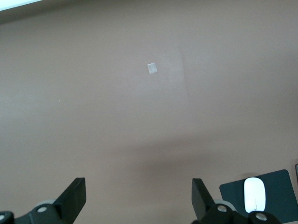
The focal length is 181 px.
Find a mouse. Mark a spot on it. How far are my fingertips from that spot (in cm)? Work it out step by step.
Where the fingertips would meet: pixel (139, 182), depth ≈ 16.4 cm
Mouse: pixel (255, 193), depth ≈ 52.6 cm
Ahead = object depth - fingertip depth = 52.6 - 16.4 = 36.2 cm
Right of the fingertips ≈ 32.1 cm
Down from the fingertips ≈ 17.1 cm
Total distance = √(ahead² + right² + down²) = √(36.2² + 32.1² + 17.1²) = 51.3 cm
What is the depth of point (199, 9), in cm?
52.3
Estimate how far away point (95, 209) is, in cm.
60.9
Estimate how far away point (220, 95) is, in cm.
53.7
